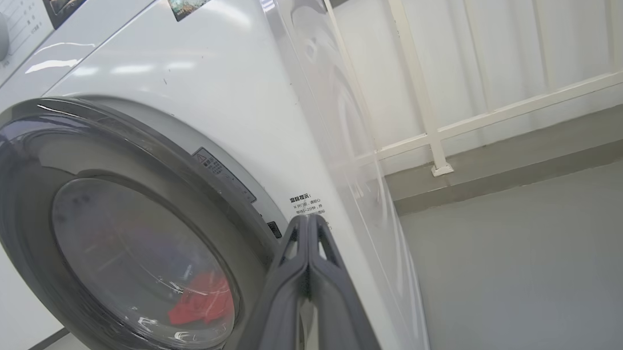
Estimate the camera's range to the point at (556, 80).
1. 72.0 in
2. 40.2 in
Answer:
2
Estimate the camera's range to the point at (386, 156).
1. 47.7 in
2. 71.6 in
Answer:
1
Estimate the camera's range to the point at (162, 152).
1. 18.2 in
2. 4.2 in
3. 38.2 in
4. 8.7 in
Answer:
4
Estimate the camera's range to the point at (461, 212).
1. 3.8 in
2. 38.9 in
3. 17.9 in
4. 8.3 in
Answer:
2
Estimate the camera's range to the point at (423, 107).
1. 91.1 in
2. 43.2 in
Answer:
2
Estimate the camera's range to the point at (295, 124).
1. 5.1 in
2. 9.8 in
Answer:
2
